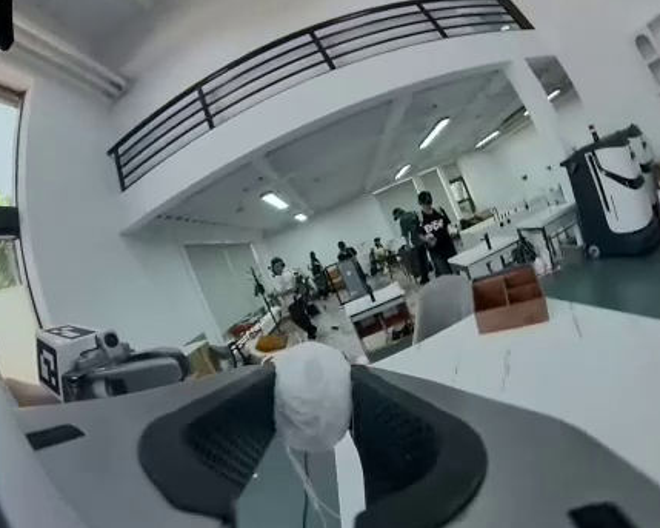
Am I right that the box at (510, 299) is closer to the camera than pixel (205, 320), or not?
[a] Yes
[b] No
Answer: a
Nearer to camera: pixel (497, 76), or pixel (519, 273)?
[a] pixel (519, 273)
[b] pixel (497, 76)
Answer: a
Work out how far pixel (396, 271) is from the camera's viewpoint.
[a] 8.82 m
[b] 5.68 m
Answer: b
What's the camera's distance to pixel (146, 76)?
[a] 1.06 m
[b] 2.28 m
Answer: b
